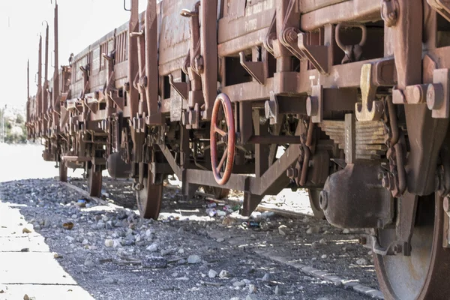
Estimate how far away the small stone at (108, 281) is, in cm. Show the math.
Edge pixels: (98, 280), (117, 280)
Real size ≈ 14.6 cm
Size in pixels = 117 − 98 = 19 px
Focal length ≈ 1230 px
Depth = focal length × real size / size in pixels = 1230 × 14.6 / 19 = 945.2 cm
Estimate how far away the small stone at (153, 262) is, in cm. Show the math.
Edge pixels: (141, 263), (167, 263)
Real size ≈ 23.4 cm
Size in pixels = 167 − 141 = 26 px
Depth = focal length × real size / size in pixels = 1230 × 23.4 / 26 = 1107.0 cm
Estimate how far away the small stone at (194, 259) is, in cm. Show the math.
Edge pixels: (187, 260), (201, 258)
Real size ≈ 12.9 cm
Size in pixels = √((201 − 187)² + (260 − 258)²) = 14 px
Depth = focal length × real size / size in pixels = 1230 × 12.9 / 14 = 1133.4 cm
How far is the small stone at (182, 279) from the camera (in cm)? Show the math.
Edge pixels: (174, 278), (189, 278)
Real size ≈ 11.7 cm
Size in pixels = 189 − 174 = 15 px
Depth = focal length × real size / size in pixels = 1230 × 11.7 / 15 = 959.4 cm
